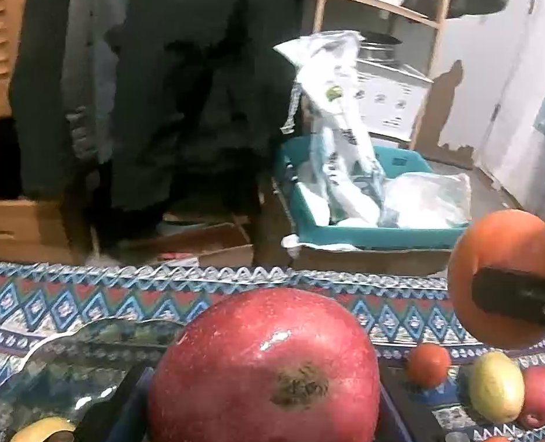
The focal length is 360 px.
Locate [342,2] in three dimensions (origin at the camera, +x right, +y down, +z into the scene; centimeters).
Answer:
(20.0, -62.6, 86.2)

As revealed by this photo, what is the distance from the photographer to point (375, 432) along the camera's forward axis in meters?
0.09

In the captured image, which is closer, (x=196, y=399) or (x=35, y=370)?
(x=196, y=399)

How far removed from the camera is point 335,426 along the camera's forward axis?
7.4 cm

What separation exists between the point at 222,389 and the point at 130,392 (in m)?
0.03

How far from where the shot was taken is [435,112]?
163.6 centimetres

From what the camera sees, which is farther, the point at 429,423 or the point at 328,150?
the point at 328,150

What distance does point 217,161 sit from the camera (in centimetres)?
62.6

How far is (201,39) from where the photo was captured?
0.44 metres

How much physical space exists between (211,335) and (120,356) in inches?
8.96

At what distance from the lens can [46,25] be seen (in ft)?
1.30

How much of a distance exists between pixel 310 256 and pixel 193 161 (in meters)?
0.27

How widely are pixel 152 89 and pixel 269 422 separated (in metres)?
0.46

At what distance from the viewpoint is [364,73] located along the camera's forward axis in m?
0.70

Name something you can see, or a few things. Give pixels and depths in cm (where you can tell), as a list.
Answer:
- small tangerine [428, 365]: 29.7 cm
- big red apple [264, 406]: 7.3 cm
- small red apple [542, 397]: 26.1 cm
- yellow-green fruit [496, 387]: 27.4 cm
- yellow fruit [41, 435]
- dark glass plate [96, 353]

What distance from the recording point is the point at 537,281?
0.11 metres

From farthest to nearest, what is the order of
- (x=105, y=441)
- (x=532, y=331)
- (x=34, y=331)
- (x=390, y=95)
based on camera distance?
(x=390, y=95), (x=34, y=331), (x=532, y=331), (x=105, y=441)

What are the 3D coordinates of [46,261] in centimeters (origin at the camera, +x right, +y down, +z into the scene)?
(-54.5, 8.0, 73.4)
